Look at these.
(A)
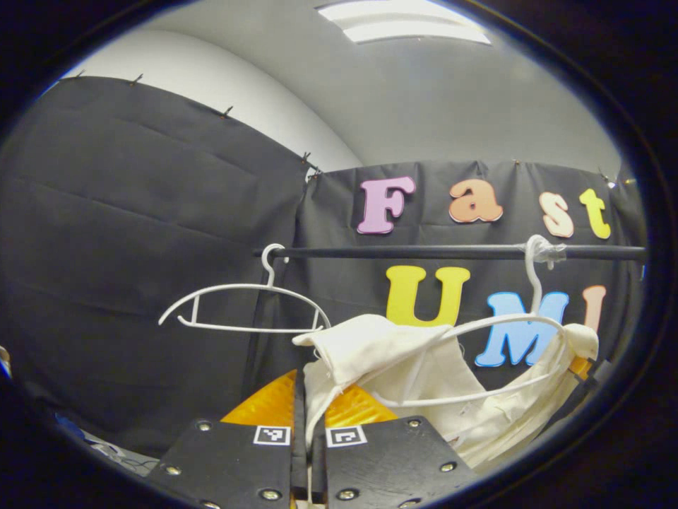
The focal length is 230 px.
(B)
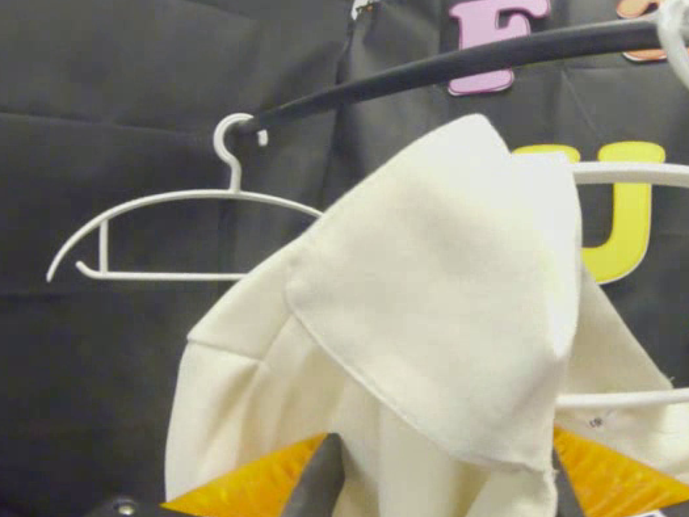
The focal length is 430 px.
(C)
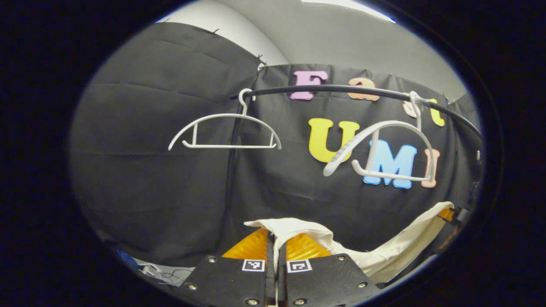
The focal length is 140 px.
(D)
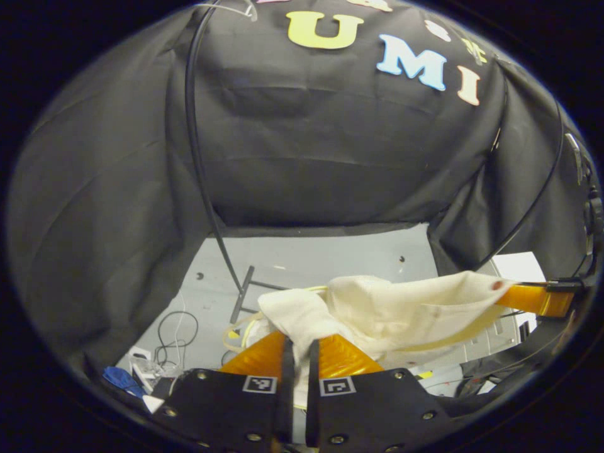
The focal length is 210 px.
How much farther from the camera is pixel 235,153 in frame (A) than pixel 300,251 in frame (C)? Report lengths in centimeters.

90.3 centimetres

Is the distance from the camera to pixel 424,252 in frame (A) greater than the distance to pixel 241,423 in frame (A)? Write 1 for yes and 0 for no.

1

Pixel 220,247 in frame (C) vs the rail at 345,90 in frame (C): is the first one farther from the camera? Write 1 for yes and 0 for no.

1

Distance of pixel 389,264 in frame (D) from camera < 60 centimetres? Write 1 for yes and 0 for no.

0

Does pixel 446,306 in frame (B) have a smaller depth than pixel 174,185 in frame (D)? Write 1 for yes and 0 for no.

1

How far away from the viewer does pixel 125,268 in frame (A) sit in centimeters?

about 52.8 centimetres

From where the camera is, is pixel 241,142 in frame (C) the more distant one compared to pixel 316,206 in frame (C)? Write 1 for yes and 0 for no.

1

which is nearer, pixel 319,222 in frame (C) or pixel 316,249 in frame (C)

pixel 316,249 in frame (C)

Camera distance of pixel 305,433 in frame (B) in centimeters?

about 14.4 centimetres

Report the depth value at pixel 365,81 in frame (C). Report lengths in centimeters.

about 77.7 centimetres

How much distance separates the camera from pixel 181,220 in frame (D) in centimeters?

about 85.9 centimetres

